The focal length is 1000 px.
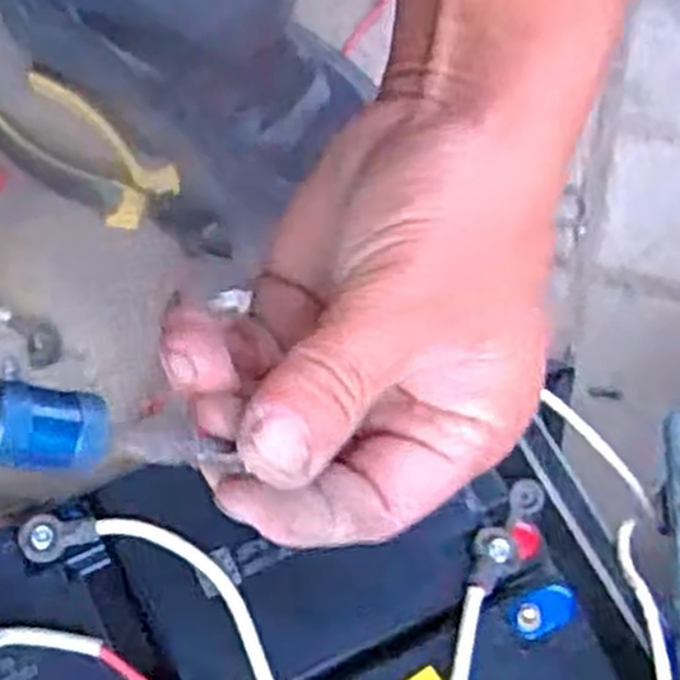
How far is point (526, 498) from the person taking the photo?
15.47 inches

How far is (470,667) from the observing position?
1.190 feet

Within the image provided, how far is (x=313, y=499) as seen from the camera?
0.23 m

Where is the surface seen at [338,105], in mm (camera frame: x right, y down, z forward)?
(-3, -118, 510)

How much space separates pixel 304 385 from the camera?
0.23 metres

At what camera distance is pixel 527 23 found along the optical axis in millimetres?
263

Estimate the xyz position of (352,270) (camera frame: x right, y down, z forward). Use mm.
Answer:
(2, -16, 241)

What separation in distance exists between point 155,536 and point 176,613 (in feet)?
0.09

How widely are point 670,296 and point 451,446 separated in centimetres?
36.8

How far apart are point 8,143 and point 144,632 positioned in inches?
11.43

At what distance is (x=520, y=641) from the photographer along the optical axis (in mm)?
379

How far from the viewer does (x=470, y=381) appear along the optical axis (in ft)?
0.80

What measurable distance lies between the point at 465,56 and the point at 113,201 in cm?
29.5

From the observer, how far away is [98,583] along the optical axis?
362 millimetres

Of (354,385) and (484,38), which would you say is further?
(484,38)

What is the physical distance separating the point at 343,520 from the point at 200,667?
0.484 feet

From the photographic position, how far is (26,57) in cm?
54.1

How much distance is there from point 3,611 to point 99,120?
0.28 m

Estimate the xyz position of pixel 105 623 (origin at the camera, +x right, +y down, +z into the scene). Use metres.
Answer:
(-0.086, 0.104, 0.355)

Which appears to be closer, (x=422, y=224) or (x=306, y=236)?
(x=422, y=224)
